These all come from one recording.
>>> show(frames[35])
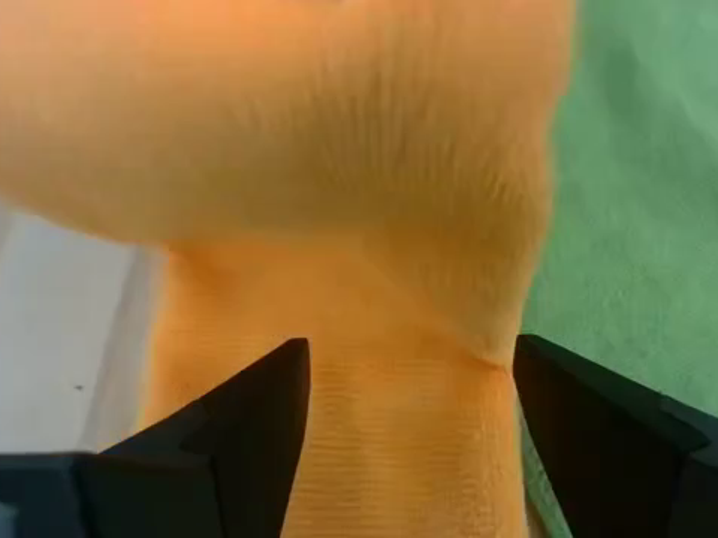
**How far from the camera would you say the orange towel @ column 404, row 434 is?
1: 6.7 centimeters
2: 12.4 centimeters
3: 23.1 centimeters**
2: 12.4 centimeters

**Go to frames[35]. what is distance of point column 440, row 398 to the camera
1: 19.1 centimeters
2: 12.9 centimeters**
2: 12.9 centimeters

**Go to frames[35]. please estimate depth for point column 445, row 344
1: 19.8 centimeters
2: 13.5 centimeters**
2: 13.5 centimeters

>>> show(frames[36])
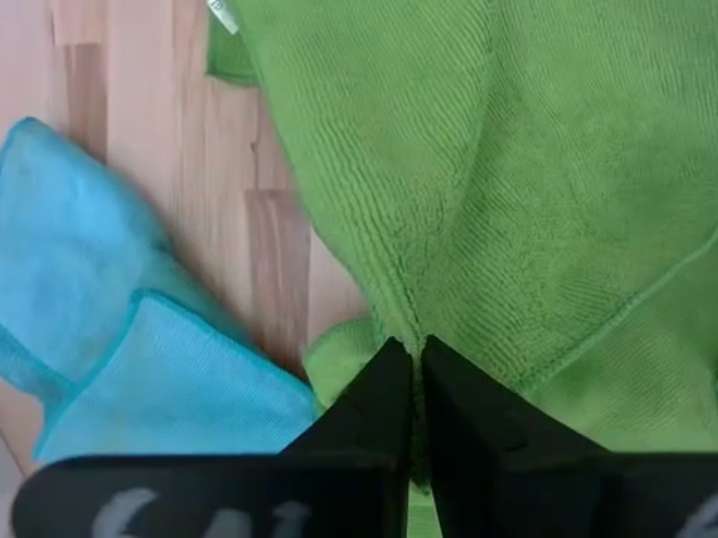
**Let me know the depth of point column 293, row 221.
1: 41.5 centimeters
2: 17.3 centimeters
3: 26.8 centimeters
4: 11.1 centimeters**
3: 26.8 centimeters

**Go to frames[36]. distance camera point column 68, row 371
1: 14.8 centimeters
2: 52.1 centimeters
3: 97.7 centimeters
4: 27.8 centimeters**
4: 27.8 centimeters

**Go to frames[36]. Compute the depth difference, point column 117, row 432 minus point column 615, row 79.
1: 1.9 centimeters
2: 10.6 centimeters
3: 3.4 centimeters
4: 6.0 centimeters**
4: 6.0 centimeters

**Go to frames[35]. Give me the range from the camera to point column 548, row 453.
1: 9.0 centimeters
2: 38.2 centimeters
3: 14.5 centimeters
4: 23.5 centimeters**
1: 9.0 centimeters

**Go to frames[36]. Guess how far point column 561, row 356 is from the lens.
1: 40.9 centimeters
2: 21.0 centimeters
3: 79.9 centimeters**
2: 21.0 centimeters

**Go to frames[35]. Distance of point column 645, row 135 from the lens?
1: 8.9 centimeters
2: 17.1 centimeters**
2: 17.1 centimeters

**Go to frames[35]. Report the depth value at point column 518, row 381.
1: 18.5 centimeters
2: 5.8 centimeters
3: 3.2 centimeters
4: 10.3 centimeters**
4: 10.3 centimeters

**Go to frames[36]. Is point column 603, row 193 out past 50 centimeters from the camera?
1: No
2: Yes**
1: No

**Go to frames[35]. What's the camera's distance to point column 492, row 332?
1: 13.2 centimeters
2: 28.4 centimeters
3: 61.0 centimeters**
1: 13.2 centimeters

